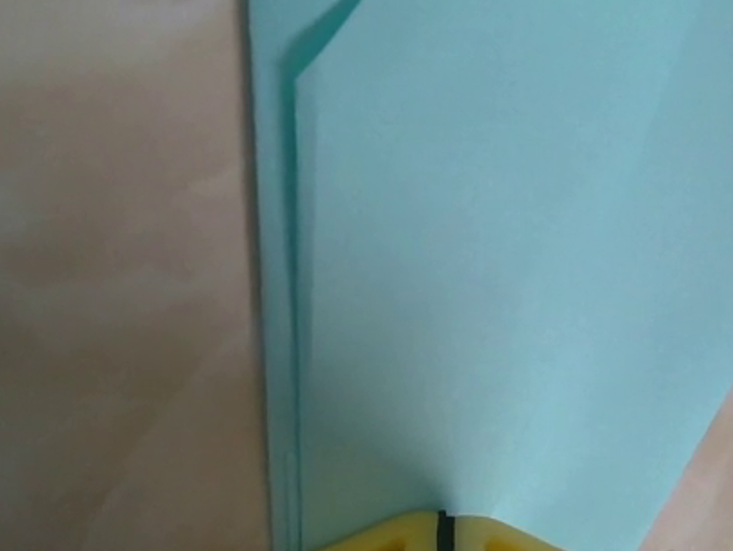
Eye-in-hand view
[request] Guess how far pixel (x=248, y=140) is from the lens.
(a) 2.6 inches
(b) 1.3 inches
(c) 10.7 inches
(d) 5.3 inches
[reply] (a) 2.6 inches
[request] So how far away from us is pixel (x=594, y=483) in this picture?
(a) 6.4 inches
(b) 4.3 inches
(c) 2.9 inches
(d) 1.9 inches
[reply] (b) 4.3 inches
[request] Quick one: depth of pixel (x=661, y=85)?
(a) 3.7 inches
(b) 1.1 inches
(c) 2.0 inches
(d) 6.7 inches
[reply] (a) 3.7 inches
[request] What is the Euclidean distance between pixel (x=168, y=513) and pixel (x=594, y=483)?
(a) 9.7 inches
(b) 2.6 inches
(c) 5.1 inches
[reply] (b) 2.6 inches
[request] How far off is pixel (x=168, y=513) from whoever took this picture?
(a) 1.6 inches
(b) 5.1 inches
(c) 0.9 inches
(d) 2.9 inches
[reply] (d) 2.9 inches
[request] At what distance from the camera does pixel (x=502, y=353) appear?
(a) 3.5 inches
(b) 7.4 inches
(c) 15.5 inches
[reply] (a) 3.5 inches
[request] I want to know how far pixel (x=306, y=233) is from the camera.
(a) 1.7 inches
(b) 2.8 inches
[reply] (b) 2.8 inches
[request] From the viewpoint of this shot, is pixel (x=455, y=143) under 1.4 inches away?
(a) No
(b) Yes
[reply] (a) No
